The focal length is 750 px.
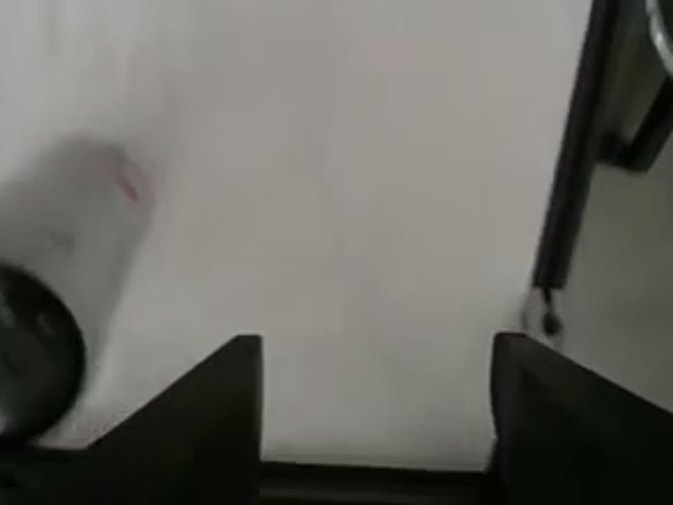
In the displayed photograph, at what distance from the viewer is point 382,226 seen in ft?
1.142

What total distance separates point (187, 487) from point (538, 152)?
0.311m

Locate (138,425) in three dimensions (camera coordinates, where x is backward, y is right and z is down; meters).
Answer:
(-0.075, -0.020, 0.018)

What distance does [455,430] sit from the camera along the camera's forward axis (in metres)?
0.390

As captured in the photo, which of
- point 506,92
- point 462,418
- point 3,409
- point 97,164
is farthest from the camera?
point 462,418

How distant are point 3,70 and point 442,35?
0.187m

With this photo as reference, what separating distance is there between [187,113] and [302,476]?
19.0 cm

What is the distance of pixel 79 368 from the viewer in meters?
0.199

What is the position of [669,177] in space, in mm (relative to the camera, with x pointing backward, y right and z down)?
(-1151, 506, -114)

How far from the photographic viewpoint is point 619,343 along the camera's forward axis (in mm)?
1239

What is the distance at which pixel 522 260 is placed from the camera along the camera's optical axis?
0.365 metres

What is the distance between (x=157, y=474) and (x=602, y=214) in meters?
1.177

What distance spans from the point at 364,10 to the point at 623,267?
989 mm

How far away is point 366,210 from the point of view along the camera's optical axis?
34.4 centimetres

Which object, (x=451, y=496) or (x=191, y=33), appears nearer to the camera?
(x=191, y=33)

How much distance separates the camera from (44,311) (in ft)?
0.630

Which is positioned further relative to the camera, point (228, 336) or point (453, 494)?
point (453, 494)

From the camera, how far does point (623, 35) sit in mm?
339

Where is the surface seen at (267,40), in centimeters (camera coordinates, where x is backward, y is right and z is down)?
(-31.3, -3.0, -9.0)

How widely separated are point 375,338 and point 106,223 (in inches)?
6.10

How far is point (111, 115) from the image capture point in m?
0.313

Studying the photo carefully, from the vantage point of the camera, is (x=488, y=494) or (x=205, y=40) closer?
(x=205, y=40)

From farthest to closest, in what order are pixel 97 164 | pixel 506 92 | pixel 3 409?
1. pixel 506 92
2. pixel 97 164
3. pixel 3 409
